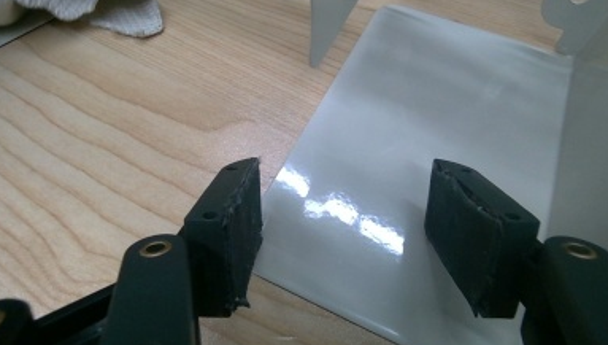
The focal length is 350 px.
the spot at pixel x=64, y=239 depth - 11.0 cm
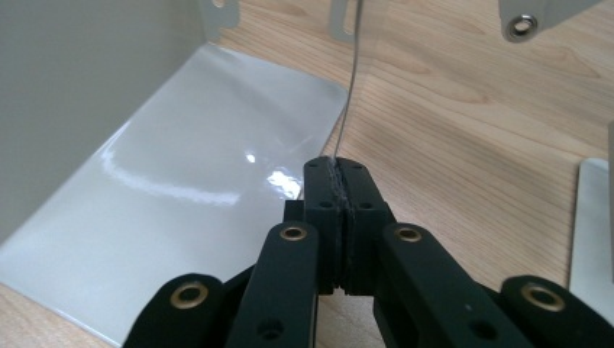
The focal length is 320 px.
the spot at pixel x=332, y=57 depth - 17.3 cm
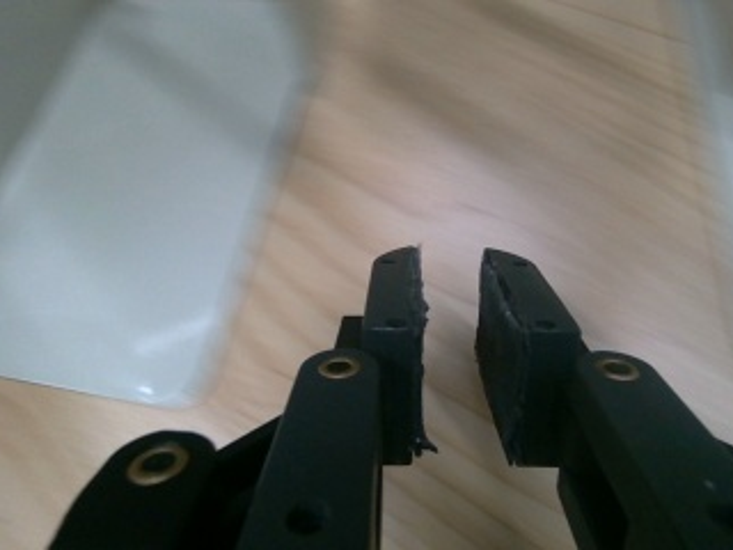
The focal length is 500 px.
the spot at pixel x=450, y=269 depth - 12.7 cm
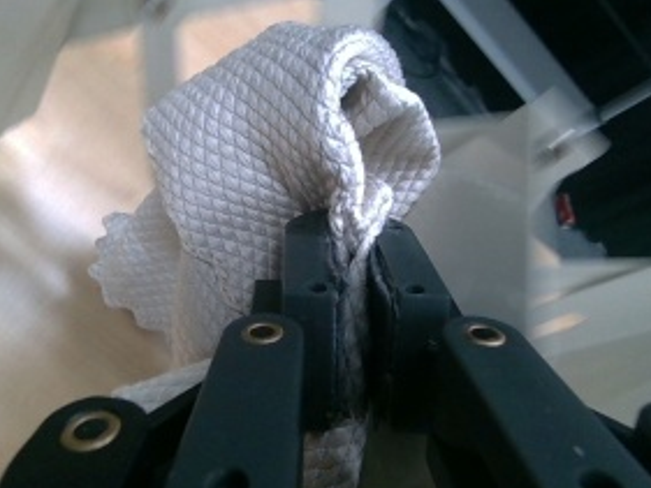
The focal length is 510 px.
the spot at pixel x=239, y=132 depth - 10.4 cm
